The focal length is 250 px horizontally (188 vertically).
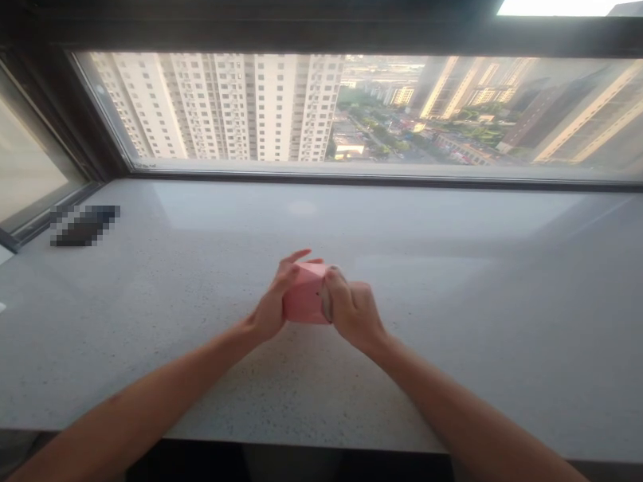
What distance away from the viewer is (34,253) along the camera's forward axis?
1.366 feet

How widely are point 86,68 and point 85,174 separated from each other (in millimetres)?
351

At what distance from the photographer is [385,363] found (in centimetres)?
33.0

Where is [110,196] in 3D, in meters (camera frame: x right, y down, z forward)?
(-0.596, -0.162, 0.580)

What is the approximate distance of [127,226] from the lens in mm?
513

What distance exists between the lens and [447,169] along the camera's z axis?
0.919 metres

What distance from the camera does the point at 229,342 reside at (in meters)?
0.298

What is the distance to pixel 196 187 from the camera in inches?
26.66

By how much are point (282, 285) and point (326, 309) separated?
0.068 m

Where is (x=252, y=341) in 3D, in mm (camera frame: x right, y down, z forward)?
(-90, 167, 319)

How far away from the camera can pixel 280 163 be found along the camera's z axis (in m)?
0.770

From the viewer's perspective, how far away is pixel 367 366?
388mm

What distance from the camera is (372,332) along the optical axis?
32.3cm

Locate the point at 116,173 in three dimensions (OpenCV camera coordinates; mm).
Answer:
(-643, -276, 637)
